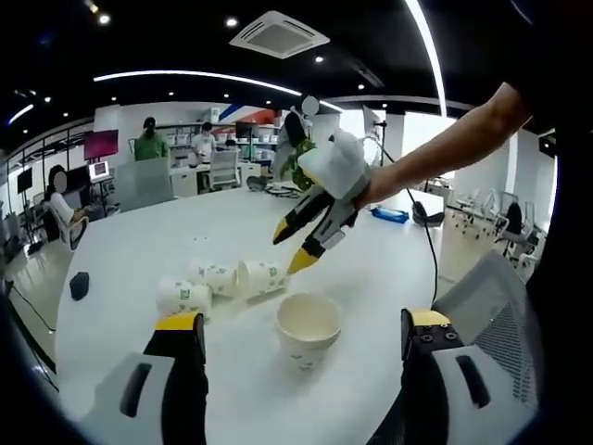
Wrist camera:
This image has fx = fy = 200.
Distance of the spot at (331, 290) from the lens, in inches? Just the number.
14.8
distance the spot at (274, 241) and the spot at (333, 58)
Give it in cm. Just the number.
417.3
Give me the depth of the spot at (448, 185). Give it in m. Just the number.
2.560
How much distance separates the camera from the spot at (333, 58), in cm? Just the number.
284.7
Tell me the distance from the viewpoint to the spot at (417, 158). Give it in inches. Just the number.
9.3
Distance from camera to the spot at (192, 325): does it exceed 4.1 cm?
yes
